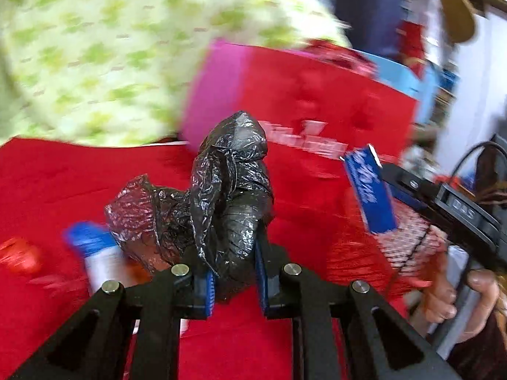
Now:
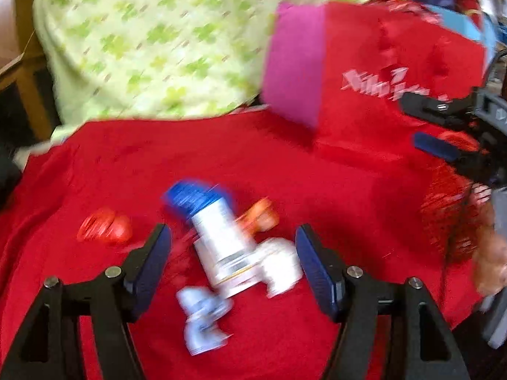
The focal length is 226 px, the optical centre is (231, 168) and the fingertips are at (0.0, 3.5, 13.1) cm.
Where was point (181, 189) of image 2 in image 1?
[83, 230]
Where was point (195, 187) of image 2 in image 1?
[94, 231]
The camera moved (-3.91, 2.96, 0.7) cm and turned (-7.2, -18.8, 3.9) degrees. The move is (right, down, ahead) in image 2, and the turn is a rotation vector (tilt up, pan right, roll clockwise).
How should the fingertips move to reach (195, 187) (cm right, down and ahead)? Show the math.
Same point in image 1: (94, 231)
Lens distortion: too large to triangulate
Depth ≈ 33.6 cm
Right of the camera = (x - centre x) * depth / focal length = (195 - 231) * 33.6 / 226 = -5.4 cm
Down from the camera = (y - centre y) * depth / focal length = (187 - 168) * 33.6 / 226 = 2.8 cm
Offset = (right, down, depth) - fingertips = (-5.4, 2.8, 33.6) - (0.0, 3.5, 13.1) = (-5.4, -0.7, 20.5) cm
Between the fingers? no
